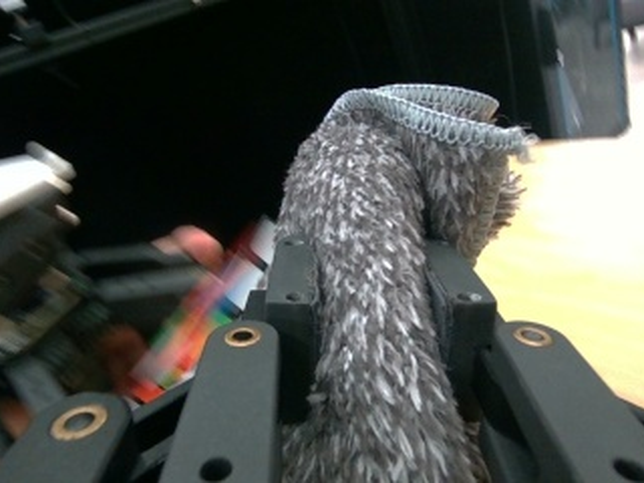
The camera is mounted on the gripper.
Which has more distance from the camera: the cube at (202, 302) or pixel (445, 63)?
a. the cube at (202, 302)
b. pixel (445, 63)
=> b
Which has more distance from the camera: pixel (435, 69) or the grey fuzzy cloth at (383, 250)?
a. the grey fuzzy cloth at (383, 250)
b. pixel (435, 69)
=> b
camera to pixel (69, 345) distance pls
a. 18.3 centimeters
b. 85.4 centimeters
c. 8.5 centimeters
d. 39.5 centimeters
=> a
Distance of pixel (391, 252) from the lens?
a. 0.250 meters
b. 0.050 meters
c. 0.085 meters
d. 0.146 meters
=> c
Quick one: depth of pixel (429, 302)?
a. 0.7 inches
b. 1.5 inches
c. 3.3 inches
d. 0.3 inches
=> c
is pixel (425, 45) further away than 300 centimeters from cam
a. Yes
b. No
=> b
